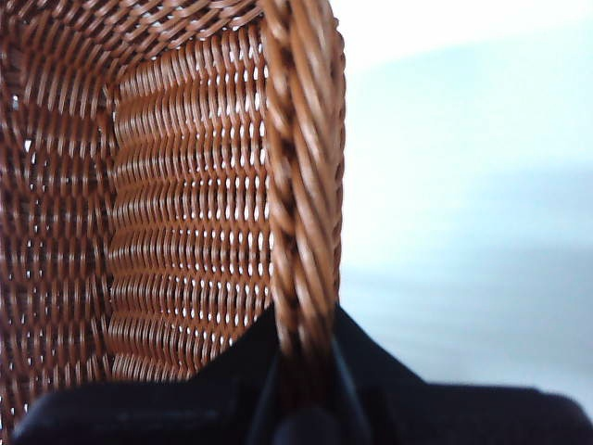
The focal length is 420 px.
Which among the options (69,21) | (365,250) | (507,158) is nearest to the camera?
(69,21)

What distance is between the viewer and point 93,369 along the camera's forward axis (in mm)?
236

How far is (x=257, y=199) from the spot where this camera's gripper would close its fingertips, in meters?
0.079

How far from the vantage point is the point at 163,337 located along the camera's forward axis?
21.5 centimetres

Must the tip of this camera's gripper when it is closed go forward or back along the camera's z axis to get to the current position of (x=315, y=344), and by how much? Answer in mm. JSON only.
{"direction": "back", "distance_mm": 28}

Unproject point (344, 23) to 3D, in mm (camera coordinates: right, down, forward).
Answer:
(38, -187, 396)

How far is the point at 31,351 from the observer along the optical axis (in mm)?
218

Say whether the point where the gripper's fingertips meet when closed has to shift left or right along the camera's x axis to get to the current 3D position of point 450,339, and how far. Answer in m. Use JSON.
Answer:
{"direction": "right", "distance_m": 0.092}

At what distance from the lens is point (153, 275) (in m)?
0.222

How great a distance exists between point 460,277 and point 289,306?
20.7 centimetres

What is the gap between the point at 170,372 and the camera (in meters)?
0.210

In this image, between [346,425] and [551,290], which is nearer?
[346,425]

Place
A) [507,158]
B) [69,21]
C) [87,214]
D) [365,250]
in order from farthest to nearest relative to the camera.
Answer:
[365,250], [507,158], [87,214], [69,21]

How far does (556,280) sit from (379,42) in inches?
9.48

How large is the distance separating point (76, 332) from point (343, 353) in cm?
20.0

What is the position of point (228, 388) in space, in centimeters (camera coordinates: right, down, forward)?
(-1.1, 2.3, 5.9)

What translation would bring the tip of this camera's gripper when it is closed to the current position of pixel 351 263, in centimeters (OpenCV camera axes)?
(3.5, 0.3, 19.4)

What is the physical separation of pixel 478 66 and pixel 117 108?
0.251 m

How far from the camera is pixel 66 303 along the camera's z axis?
9.14 inches

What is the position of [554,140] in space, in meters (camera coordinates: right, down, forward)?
(0.159, -0.051, 0.266)

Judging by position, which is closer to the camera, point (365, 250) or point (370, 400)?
point (370, 400)

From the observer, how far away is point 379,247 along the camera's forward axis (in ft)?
1.014

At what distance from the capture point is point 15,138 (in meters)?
0.221

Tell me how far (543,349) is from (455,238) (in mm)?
82

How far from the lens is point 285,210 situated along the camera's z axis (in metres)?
0.091

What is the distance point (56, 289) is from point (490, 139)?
28.6cm

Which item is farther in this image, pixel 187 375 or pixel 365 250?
pixel 365 250
